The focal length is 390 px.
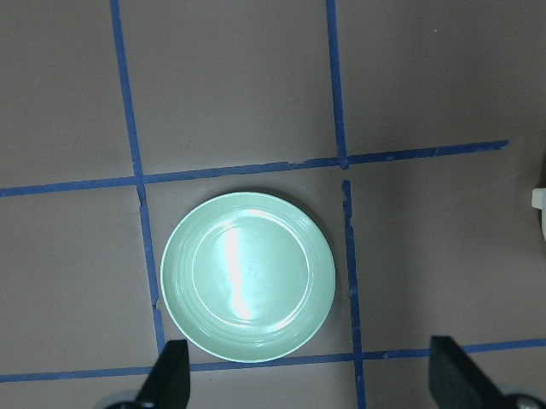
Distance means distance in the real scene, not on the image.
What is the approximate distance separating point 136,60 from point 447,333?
494mm

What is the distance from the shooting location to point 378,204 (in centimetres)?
46.5

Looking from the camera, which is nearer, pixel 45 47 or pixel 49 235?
pixel 45 47

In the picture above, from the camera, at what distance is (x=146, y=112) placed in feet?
1.520

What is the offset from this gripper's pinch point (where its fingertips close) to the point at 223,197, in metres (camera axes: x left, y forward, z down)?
(0.074, 0.298, -0.066)

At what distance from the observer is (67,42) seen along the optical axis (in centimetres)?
45.6

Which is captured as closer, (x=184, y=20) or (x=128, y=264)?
(x=184, y=20)

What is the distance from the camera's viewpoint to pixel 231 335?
488mm

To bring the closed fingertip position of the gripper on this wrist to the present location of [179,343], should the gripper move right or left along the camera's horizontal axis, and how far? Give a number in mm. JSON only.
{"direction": "left", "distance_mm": 47}

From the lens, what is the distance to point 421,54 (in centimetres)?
44.1

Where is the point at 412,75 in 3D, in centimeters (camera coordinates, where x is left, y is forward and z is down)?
(-15.3, 44.5, -14.5)

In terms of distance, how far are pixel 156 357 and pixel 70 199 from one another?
225mm

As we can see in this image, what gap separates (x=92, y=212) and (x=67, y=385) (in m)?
0.234

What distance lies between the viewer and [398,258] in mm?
472

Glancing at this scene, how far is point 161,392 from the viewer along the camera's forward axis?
11.6 cm

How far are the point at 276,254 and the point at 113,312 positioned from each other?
8.70 inches

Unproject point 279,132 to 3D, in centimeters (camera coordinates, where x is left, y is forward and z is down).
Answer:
(-0.3, 45.9, -8.3)

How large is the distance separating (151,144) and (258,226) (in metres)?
0.159

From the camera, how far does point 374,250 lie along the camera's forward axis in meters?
0.472

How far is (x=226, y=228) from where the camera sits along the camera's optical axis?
1.554ft

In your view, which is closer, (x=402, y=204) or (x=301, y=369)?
(x=402, y=204)

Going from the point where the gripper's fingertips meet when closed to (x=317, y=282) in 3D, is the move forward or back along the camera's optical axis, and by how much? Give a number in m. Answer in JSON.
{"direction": "forward", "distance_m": 0.314}

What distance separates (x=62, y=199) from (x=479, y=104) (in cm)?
50.3

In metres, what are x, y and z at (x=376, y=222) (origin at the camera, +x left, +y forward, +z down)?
(-0.118, 0.468, 0.023)

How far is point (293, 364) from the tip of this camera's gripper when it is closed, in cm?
36.4
